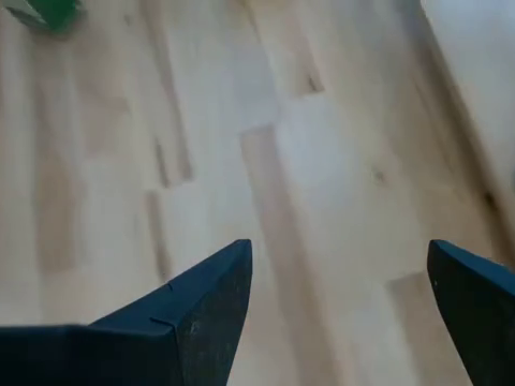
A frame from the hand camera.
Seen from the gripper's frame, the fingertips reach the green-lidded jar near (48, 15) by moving 23.7cm to the left, 9.6cm up and 23.6cm forward.
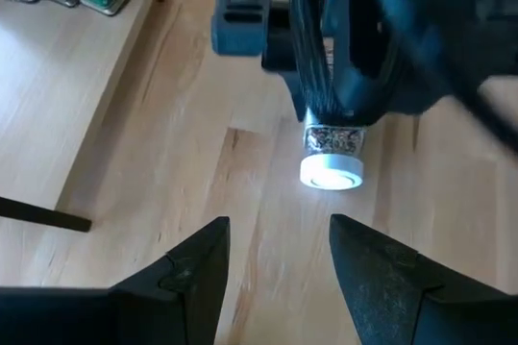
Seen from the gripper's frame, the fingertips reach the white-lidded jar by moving 3.7cm to the right, 0.2cm up and 7.0cm forward.
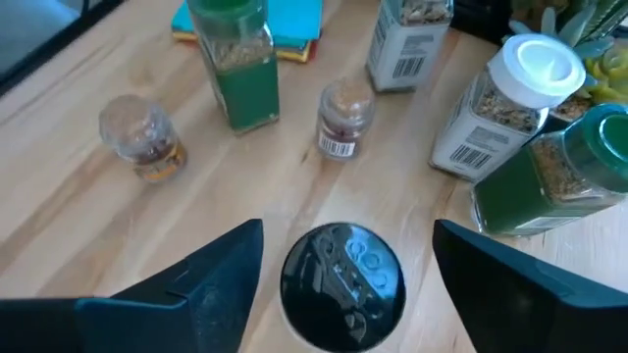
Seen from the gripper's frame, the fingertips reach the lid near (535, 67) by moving 10.4cm to the right, 5.2cm up and 8.3cm forward.
